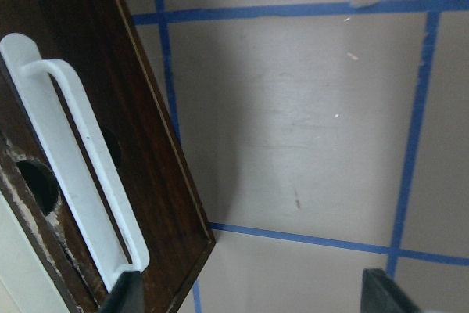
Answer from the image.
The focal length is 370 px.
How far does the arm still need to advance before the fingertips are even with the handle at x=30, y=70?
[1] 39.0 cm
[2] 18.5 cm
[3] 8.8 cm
3
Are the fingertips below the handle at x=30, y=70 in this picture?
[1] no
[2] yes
2
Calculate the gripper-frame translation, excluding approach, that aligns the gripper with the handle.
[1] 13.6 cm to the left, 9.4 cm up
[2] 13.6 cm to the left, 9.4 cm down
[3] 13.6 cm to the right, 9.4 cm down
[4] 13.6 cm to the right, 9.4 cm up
1
